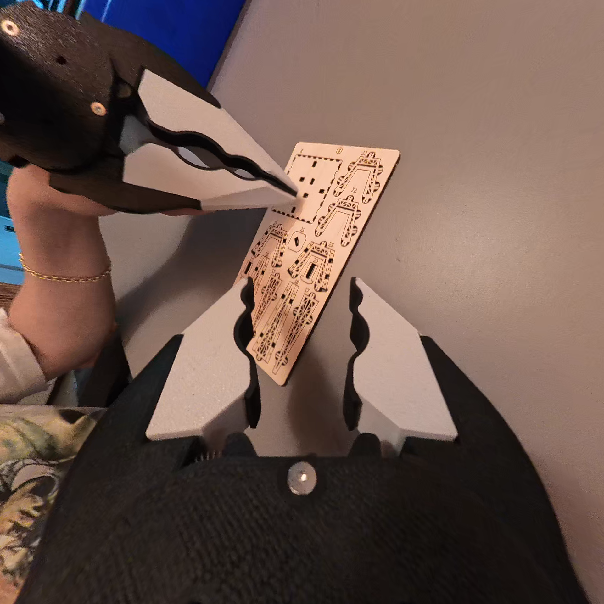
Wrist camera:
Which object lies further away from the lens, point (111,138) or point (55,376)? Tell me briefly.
Point (55,376).
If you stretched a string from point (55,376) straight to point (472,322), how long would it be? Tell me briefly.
About 42.0 centimeters, straight-line.
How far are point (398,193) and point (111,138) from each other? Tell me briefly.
I get 16.4 centimeters.
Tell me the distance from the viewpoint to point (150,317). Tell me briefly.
Looks like 30.1 centimeters.
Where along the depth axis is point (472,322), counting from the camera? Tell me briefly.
About 11.8 centimeters from the camera.
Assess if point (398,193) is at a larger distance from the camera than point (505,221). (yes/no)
yes
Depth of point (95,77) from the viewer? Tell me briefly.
It's about 13.0 centimeters away.
